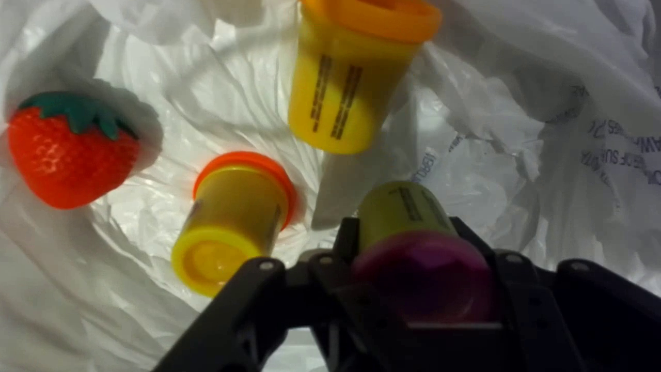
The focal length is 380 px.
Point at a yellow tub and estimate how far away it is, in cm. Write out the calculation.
Pixel: (244, 194)
Opposite edges: (209, 296), (259, 154)
Apparent size = √((259 − 209)² + (296 − 154)²) = 151 px
True size ≈ 6.7 cm
Depth = focal length × true size ÷ apparent size = 380 × 6.7 ÷ 151 = 16.9 cm
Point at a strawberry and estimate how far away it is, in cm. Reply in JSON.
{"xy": [74, 146], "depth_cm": 14.5}
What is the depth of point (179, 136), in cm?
17.8
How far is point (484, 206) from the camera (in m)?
0.19
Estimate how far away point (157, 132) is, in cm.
17.6
